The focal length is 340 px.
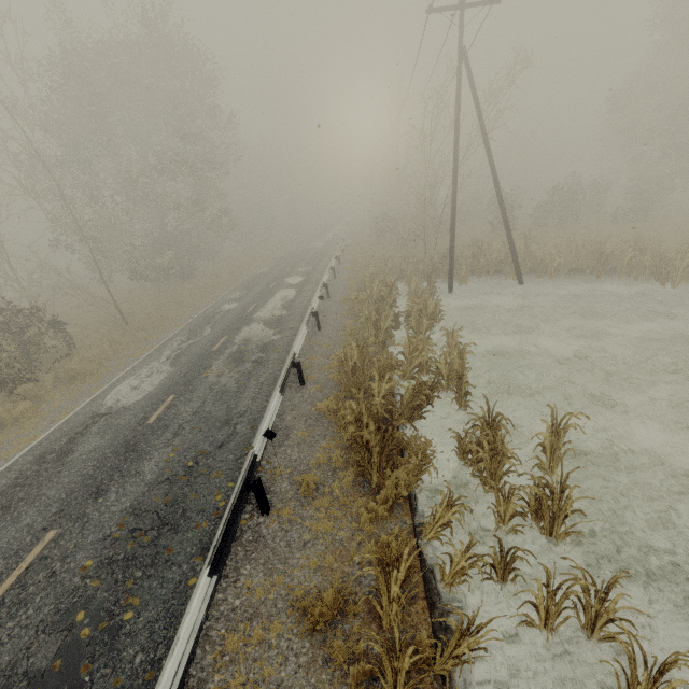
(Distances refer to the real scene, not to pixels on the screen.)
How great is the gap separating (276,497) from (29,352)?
636 inches

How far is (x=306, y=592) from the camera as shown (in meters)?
5.55

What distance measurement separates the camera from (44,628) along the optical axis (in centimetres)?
537

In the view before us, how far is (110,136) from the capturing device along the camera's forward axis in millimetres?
22484

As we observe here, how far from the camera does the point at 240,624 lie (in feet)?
17.2

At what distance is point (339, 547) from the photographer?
20.3 feet

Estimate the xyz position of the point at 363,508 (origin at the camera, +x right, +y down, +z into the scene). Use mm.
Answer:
(361, 3144, 6598)

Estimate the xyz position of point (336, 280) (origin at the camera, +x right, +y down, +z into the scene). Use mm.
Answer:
(-578, -4582, 24641)

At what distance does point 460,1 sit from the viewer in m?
14.1

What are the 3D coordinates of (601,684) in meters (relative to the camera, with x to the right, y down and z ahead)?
(3.39, 4.48, 4.54)

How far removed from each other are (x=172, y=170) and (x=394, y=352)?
19.6 metres

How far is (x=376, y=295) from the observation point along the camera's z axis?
1645cm

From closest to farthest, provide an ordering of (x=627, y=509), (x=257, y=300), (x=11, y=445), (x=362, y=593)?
(x=362, y=593), (x=627, y=509), (x=11, y=445), (x=257, y=300)

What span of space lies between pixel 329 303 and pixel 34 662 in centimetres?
1684

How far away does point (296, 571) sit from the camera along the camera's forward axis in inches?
230

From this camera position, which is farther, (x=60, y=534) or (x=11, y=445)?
(x=11, y=445)

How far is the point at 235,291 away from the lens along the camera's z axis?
25.2 meters

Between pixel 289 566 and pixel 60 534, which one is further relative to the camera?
pixel 60 534

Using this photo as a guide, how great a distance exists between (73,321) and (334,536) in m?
25.9

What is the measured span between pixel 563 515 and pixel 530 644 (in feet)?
6.22

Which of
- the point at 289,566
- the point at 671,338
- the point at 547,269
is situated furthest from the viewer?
the point at 547,269

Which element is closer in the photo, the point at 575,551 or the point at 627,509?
the point at 575,551
